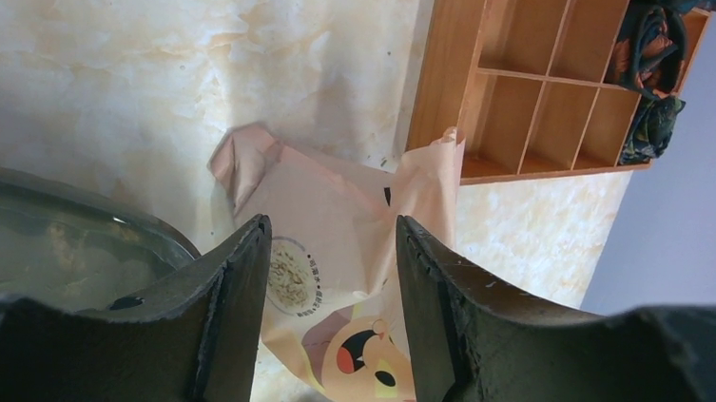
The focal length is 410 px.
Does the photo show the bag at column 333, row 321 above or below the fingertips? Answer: Below
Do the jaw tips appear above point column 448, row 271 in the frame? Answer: Yes
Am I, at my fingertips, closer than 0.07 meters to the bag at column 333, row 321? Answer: No
